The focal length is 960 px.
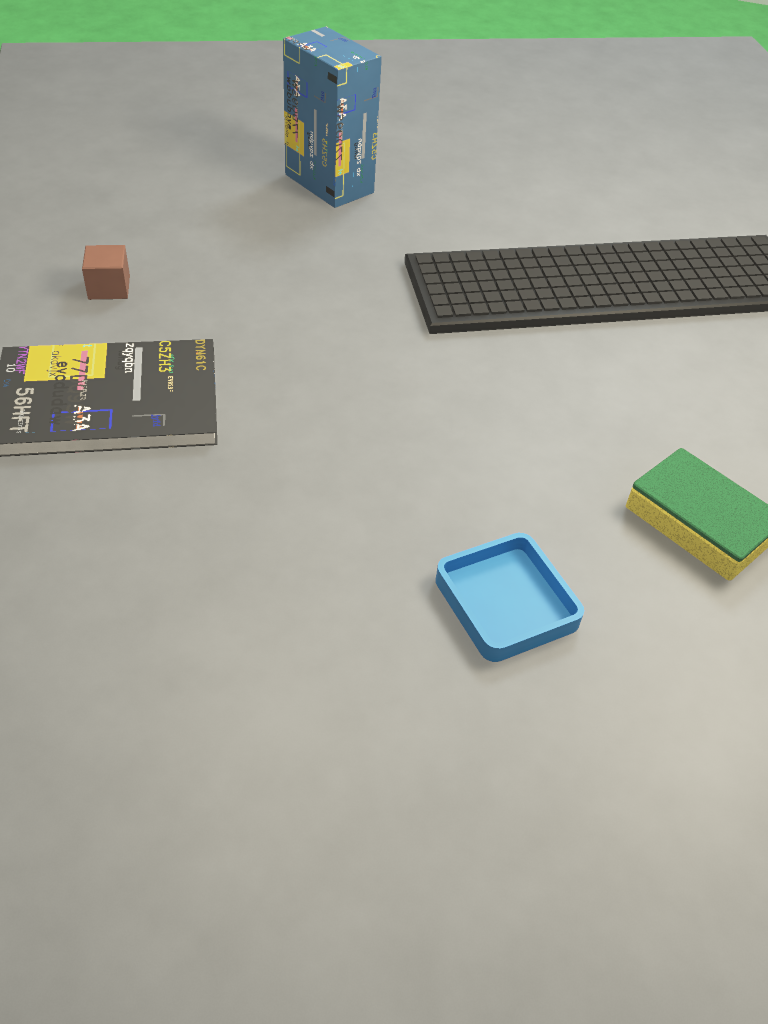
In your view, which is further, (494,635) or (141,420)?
(141,420)

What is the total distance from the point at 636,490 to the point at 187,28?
2700 mm

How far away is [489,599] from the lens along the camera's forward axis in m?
0.752

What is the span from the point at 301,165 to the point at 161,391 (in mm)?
419

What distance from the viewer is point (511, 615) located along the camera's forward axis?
29.22 inches

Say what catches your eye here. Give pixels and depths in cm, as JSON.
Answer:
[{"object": "book", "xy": [107, 397], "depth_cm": 86.5}, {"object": "sponge", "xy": [702, 512], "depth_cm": 79.0}]

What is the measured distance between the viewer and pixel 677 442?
2.928ft

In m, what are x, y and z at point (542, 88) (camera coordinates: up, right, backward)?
(0.612, 0.229, -1.391)

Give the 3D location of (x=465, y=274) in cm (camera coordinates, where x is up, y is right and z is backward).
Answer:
(25.4, 8.7, -102.8)

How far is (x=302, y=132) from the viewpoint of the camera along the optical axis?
43.85 inches

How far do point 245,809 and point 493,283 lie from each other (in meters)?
0.622

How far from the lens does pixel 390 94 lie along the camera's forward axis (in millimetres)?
1348

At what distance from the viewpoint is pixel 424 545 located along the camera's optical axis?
0.789 meters

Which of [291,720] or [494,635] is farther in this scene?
[494,635]

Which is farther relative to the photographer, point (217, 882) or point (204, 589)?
point (204, 589)

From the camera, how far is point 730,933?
0.591 metres

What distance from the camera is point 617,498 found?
839mm

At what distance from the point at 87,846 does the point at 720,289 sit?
0.832 metres
